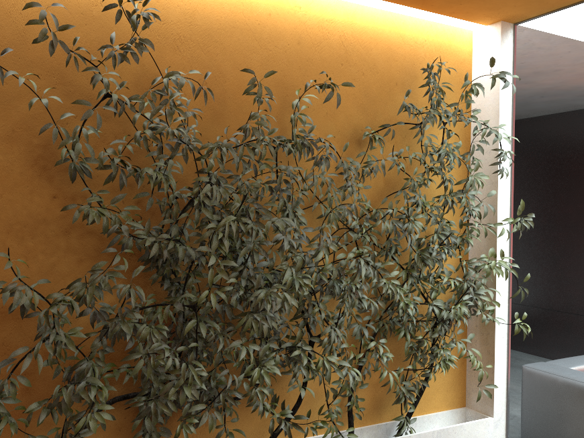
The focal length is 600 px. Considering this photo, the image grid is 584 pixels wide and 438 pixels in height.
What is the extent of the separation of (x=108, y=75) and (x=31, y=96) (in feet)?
1.21

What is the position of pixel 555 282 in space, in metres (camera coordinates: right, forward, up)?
(3.19, 7.14, -0.77)

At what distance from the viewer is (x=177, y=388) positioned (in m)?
2.57

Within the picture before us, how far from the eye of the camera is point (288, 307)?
2852 mm

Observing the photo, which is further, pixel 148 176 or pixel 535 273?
pixel 535 273

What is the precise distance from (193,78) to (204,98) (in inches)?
12.2

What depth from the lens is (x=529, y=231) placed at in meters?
7.48

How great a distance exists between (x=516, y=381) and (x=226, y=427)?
4059 millimetres

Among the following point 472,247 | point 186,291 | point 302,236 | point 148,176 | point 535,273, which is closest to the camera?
point 148,176

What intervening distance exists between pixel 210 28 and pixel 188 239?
116 cm

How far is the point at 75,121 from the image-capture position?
2856mm

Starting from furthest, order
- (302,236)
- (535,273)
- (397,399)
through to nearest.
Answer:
(535,273)
(397,399)
(302,236)

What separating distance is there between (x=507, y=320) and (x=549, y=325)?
149 inches

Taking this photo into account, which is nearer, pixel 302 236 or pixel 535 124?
pixel 302 236

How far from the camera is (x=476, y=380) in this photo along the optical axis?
4006 mm

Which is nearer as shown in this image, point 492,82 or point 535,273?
point 492,82

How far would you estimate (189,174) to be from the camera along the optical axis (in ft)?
10.3

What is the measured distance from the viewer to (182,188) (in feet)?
9.66

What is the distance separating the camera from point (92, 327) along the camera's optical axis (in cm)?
264

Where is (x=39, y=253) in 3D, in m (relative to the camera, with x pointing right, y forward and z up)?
(-1.17, 2.79, -0.16)

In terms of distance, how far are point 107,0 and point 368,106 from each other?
63.3 inches

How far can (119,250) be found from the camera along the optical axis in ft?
9.73

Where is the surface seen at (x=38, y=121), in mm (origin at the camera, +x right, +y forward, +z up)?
(-1173, 2780, 451)
